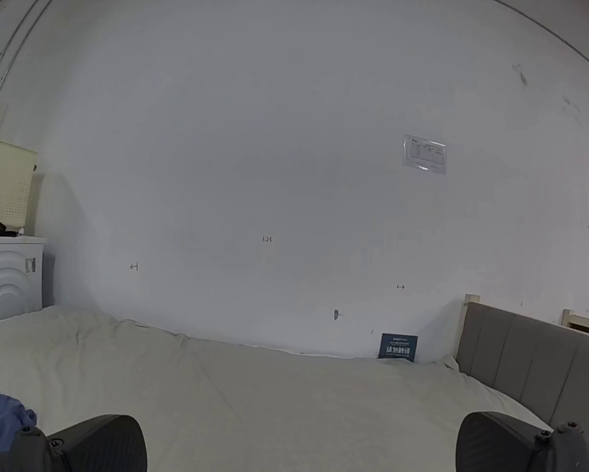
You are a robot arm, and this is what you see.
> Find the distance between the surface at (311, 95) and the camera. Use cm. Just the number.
126.2
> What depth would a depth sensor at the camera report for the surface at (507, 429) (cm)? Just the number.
5.1
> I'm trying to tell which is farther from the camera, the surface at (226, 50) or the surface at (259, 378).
surface at (226, 50)
